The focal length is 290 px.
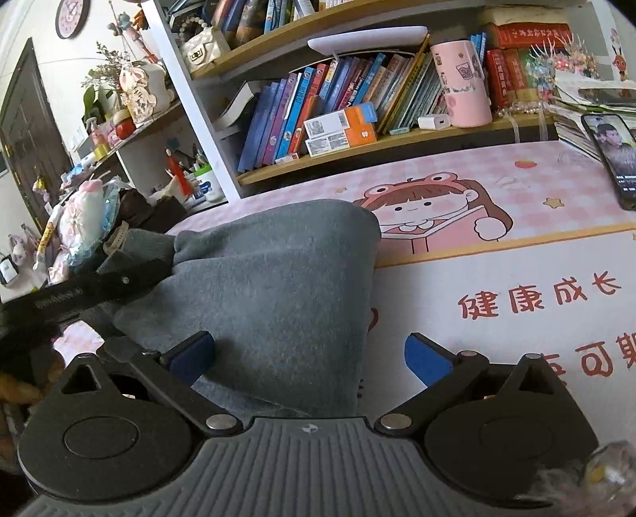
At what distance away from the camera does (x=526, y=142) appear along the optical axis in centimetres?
41.9

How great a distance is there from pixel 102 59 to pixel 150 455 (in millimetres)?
1129

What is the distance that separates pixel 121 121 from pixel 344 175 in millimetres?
700

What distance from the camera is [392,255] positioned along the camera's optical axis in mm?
269

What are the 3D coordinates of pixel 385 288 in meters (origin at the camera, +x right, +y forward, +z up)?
(0.063, 0.233, -0.019)

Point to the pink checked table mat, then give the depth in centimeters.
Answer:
(497, 318), 16.4 centimeters

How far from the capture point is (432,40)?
18.45 inches

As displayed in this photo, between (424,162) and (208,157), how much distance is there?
0.466 m

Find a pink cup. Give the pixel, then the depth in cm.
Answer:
[462,82], 38.8 cm

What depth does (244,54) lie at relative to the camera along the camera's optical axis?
51.1cm

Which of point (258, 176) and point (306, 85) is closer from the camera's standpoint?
point (306, 85)

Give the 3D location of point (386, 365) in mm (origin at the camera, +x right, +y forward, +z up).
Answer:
(49, 172, -62)

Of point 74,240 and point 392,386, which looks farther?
point 74,240

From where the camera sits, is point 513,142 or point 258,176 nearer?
point 513,142

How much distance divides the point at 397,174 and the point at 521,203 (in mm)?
229

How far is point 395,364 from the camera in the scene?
0.557ft

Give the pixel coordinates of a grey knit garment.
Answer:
[278, 279]

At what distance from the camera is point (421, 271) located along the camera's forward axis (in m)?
0.234

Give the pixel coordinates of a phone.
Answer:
(613, 159)

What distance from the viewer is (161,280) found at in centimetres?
18.5

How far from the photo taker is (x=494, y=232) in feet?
0.779
